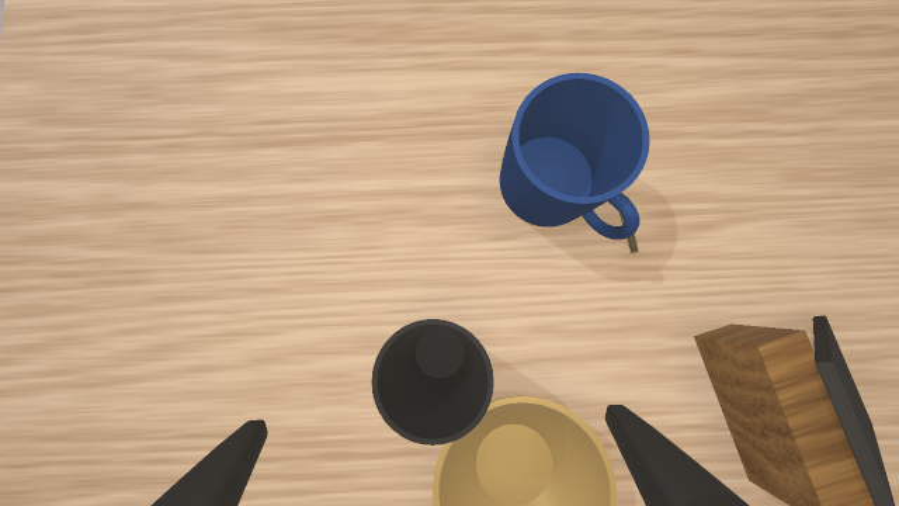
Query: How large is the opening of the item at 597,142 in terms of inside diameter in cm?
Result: Approximately 7.9 cm
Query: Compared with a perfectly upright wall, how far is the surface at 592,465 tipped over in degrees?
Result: Approximately 27°
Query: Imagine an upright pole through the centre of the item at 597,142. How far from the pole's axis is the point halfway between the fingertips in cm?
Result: Approximately 15.7 cm
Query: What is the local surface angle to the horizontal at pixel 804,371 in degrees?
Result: Approximately 0°
